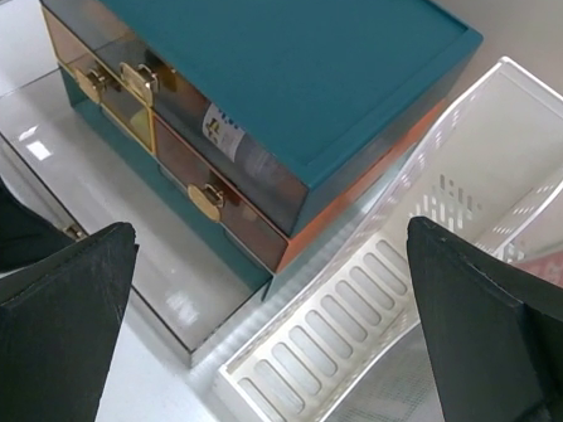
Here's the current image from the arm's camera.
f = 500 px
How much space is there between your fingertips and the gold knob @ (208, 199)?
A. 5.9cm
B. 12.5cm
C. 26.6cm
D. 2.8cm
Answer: C
